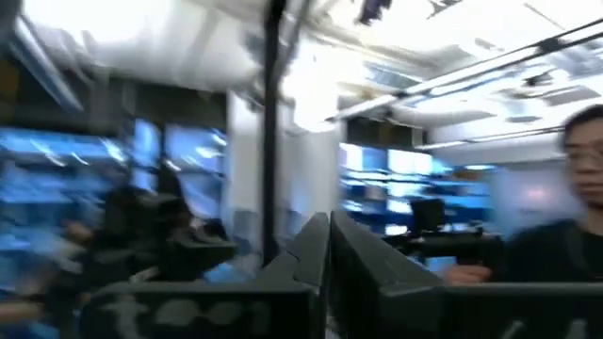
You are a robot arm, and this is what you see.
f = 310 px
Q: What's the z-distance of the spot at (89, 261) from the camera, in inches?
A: 15.2
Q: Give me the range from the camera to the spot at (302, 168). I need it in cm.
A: 410.9
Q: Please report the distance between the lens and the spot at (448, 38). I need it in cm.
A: 285.1
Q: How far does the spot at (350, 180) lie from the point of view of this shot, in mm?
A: 4583
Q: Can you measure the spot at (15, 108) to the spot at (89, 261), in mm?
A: 3885
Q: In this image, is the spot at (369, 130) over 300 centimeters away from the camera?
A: Yep
